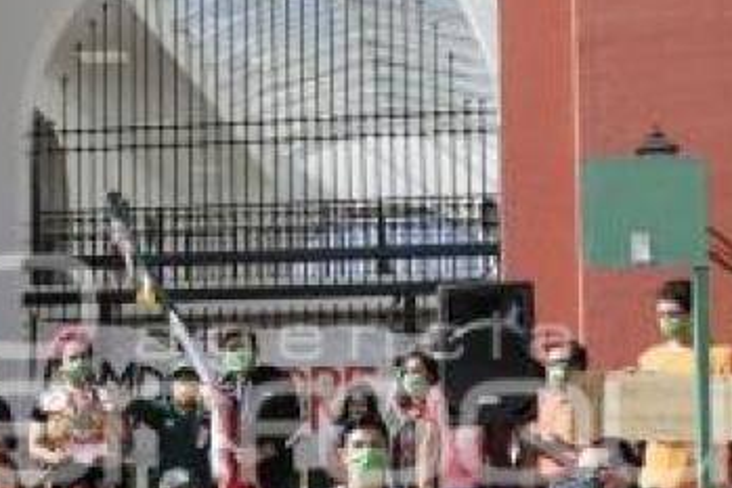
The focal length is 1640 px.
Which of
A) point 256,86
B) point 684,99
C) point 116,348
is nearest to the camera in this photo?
point 684,99

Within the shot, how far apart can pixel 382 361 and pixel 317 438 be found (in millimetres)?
4586

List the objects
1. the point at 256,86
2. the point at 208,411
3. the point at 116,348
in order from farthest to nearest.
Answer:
the point at 256,86
the point at 116,348
the point at 208,411

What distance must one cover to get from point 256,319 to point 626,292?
6.46m

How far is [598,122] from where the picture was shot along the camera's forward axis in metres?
10.3

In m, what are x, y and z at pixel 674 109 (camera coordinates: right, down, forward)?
(1.85, -0.80, 10.25)

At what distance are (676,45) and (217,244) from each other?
328 inches

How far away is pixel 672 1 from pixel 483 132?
3228 mm

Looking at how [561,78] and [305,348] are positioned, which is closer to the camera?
[561,78]

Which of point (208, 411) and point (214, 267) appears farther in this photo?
point (214, 267)

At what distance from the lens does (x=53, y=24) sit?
1351 centimetres

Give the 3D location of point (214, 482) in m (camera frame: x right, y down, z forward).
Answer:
(-0.79, 1.26, 8.52)

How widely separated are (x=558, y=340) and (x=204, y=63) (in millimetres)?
12758

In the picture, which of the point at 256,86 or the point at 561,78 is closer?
the point at 561,78

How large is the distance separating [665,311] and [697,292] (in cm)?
108

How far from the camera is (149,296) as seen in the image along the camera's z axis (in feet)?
34.3

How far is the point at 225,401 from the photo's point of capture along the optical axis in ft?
28.3

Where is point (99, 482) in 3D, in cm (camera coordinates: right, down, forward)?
(-142, 128, 862)

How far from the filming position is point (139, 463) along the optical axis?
8.91m

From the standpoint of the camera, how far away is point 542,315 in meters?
11.1

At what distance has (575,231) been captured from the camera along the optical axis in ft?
36.2

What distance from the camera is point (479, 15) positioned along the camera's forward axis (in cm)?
1294

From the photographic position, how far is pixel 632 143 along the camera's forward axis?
10252 millimetres
